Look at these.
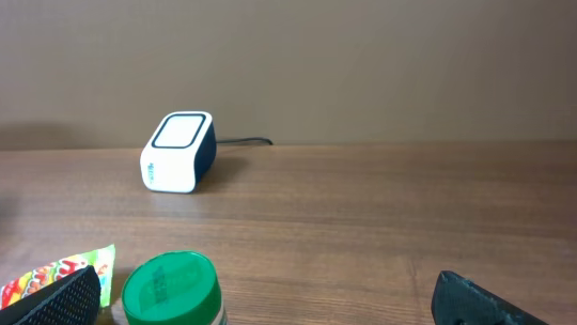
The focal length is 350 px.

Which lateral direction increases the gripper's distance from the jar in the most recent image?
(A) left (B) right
(B)
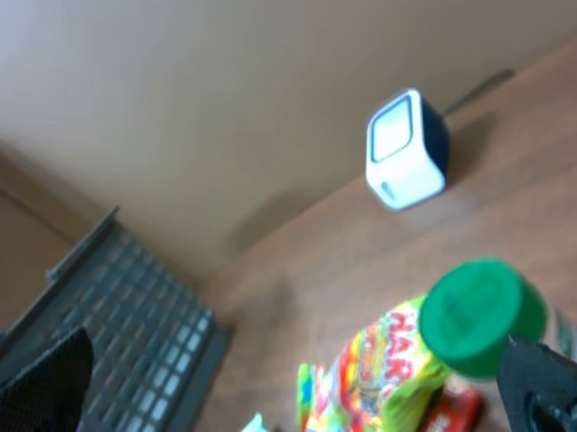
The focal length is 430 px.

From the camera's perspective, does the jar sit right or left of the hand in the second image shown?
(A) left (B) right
(B)
